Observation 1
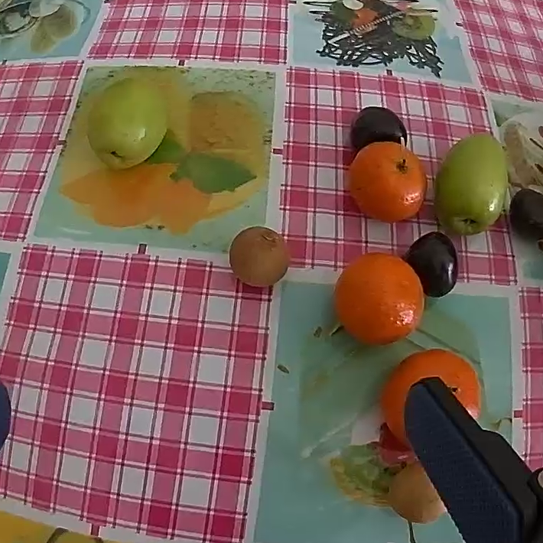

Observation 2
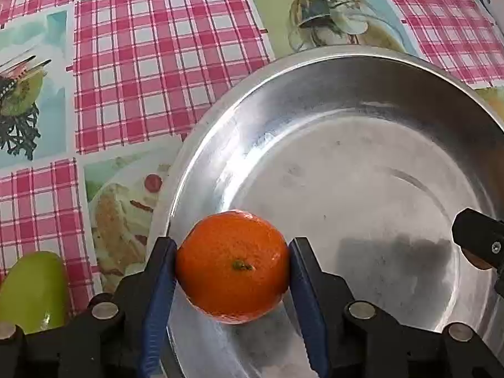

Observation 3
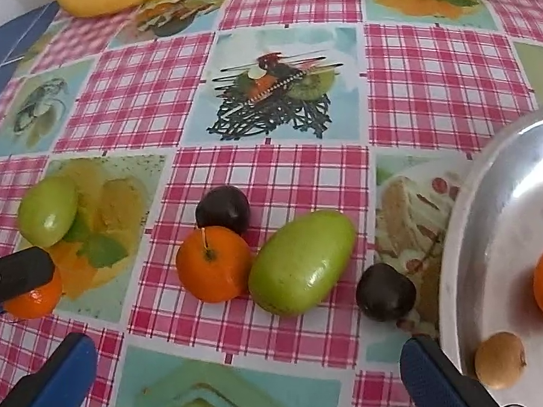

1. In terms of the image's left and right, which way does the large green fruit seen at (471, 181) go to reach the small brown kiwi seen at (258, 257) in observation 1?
left
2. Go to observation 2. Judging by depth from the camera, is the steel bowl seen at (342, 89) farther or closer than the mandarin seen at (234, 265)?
farther
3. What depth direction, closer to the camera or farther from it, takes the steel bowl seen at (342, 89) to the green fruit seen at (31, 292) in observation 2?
closer
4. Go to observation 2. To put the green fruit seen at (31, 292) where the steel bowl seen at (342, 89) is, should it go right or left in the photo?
right
